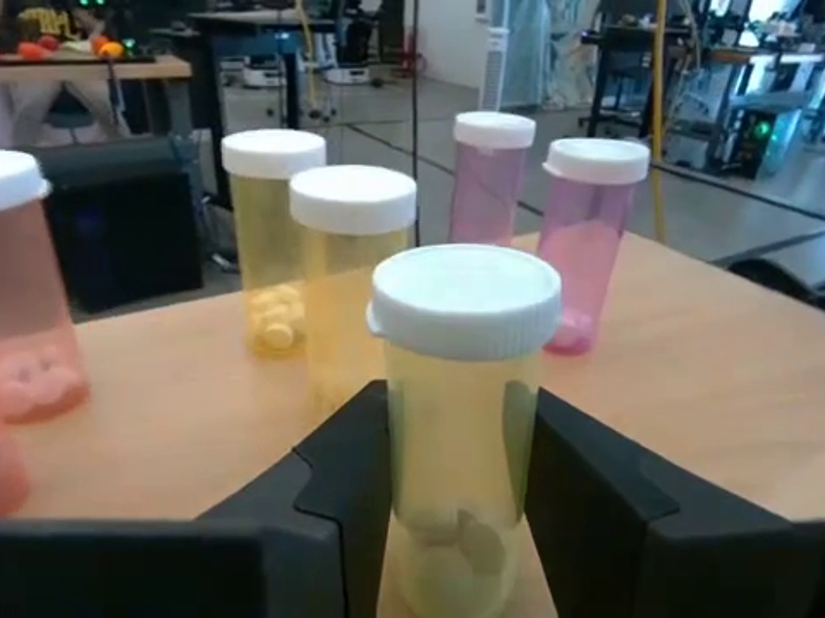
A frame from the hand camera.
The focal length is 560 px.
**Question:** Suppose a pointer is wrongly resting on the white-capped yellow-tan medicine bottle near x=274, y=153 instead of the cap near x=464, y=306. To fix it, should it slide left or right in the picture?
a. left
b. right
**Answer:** b

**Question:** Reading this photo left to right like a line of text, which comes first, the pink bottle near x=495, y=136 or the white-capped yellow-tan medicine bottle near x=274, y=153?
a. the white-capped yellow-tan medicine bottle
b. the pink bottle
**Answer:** a

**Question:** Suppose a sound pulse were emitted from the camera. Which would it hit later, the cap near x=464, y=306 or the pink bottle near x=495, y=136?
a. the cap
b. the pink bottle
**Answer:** b

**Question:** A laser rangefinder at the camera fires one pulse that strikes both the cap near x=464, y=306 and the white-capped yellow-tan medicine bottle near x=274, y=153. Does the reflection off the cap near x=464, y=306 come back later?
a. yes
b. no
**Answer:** b

